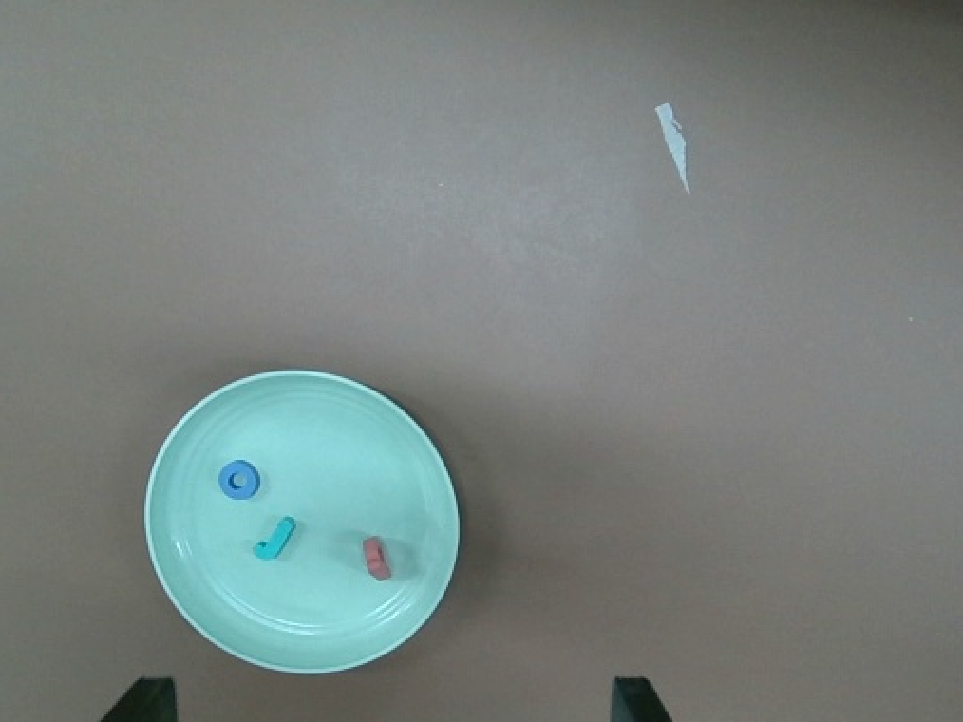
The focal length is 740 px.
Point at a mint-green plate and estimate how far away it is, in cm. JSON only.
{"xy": [350, 468], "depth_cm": 47.7}
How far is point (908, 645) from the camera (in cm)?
48.9
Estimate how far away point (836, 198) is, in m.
0.45
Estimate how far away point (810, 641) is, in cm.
49.1
